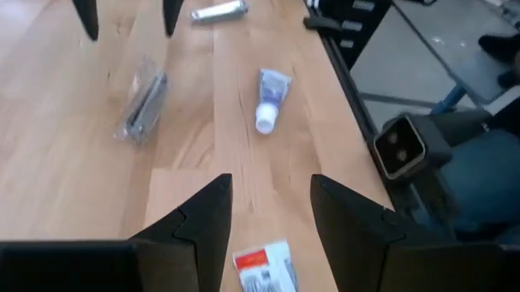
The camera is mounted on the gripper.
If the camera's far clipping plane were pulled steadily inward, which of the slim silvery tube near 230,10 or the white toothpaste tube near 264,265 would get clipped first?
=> the slim silvery tube
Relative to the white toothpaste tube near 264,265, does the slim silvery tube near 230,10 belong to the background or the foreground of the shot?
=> the background
